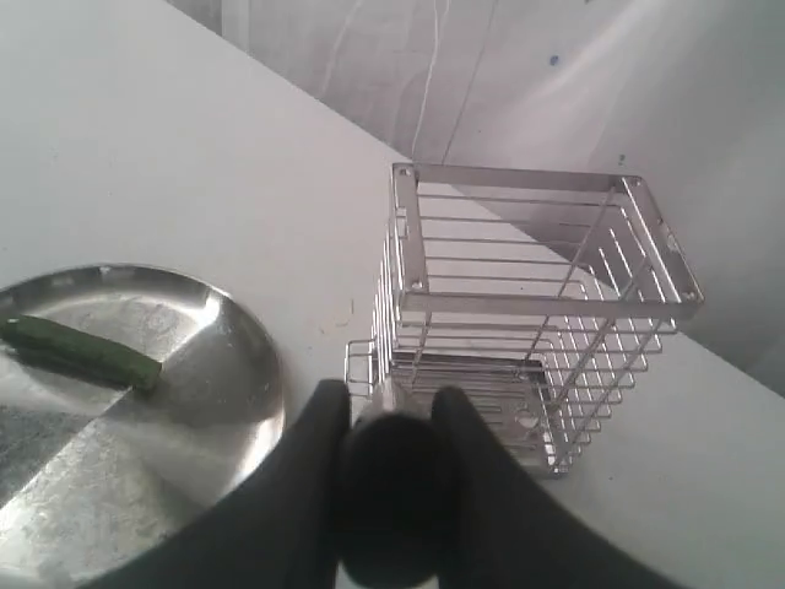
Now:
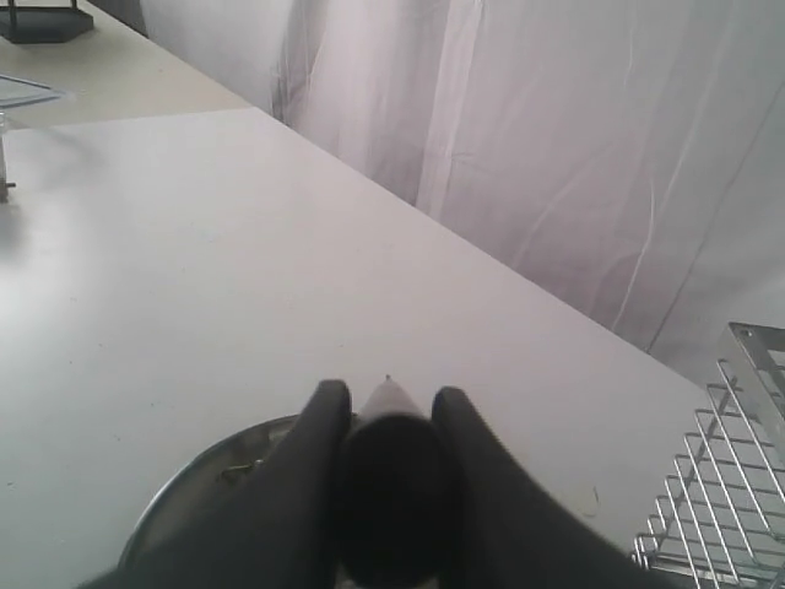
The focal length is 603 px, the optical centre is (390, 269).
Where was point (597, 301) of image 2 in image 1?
[399, 118]
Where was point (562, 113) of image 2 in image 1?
out of view
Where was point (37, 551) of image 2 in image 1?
out of view
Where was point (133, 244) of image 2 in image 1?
out of view
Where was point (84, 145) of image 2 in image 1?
out of view
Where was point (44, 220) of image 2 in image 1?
out of view
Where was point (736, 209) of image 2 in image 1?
[505, 19]
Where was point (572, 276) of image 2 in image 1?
[375, 94]
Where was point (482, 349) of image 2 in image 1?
[266, 182]
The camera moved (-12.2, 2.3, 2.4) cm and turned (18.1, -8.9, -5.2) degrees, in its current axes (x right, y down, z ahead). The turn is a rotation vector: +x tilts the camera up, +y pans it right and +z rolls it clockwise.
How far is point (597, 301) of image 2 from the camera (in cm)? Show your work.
In image 1: (399, 118)
Lens distortion: small
Corrected for the turn = (399, 118) rotated by (-18.1, 8.9, 5.2) degrees = (498, 317)
Shift in x = 498 - 597 = -99 px
Pixels from centre = 498 - 390 = 108 px
Depth = (focal length * move right - pixels from centre * move ahead) / shift = (603 * (-12.2) - 108 * 2.4) / (-99) = (-7356.6 - 259.2) / (-99) = -7615.8 / (-99) = 76.9 cm
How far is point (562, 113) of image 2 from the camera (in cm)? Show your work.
In image 1: out of view, so can't triangulate
Depth by eye: about 74.9 cm
